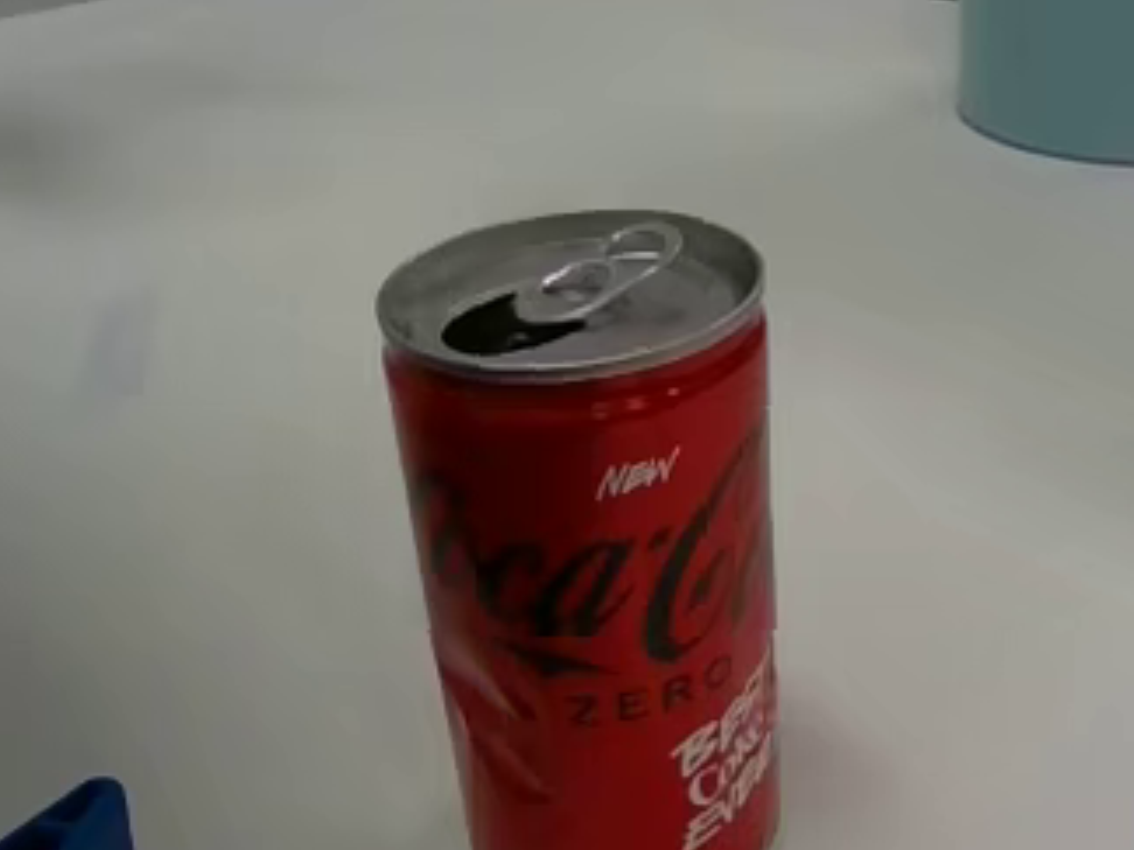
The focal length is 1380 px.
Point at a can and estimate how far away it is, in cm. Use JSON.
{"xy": [586, 456], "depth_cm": 16.7}
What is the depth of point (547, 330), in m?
0.179
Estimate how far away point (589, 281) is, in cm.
18.7
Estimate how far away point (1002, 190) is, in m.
0.486
